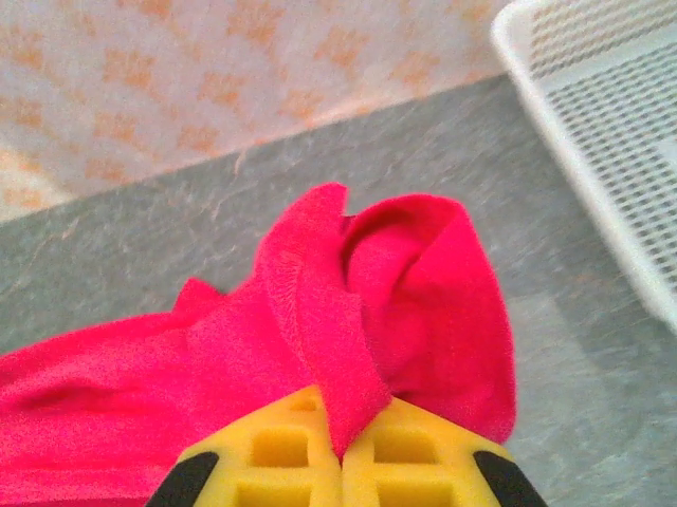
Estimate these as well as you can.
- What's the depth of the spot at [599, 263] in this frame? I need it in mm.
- 394 mm
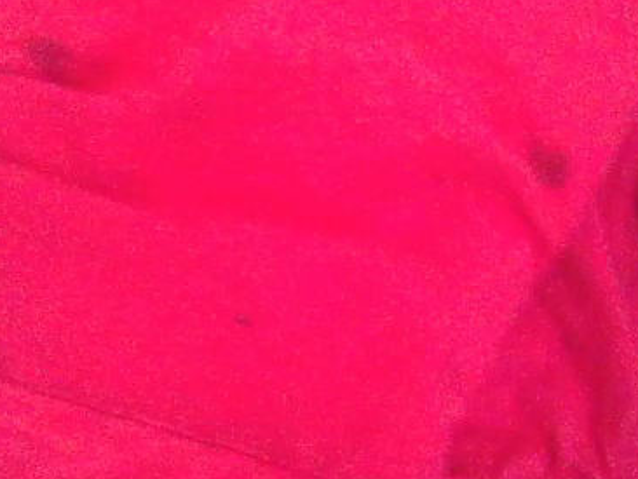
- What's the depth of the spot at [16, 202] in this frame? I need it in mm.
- 210 mm
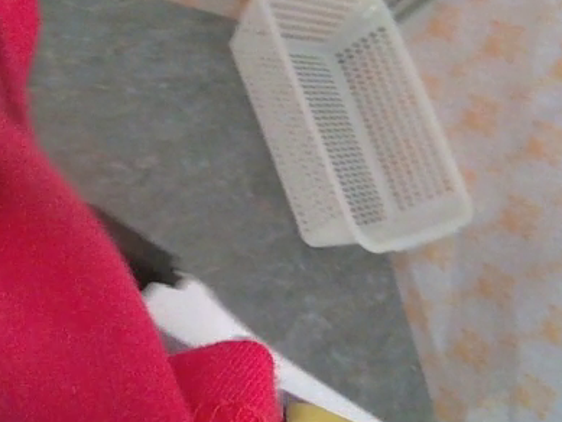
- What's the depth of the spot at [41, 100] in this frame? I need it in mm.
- 513 mm
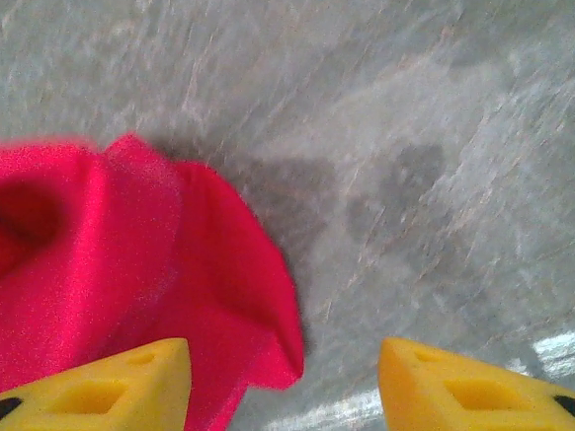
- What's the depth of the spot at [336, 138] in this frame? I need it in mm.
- 233 mm
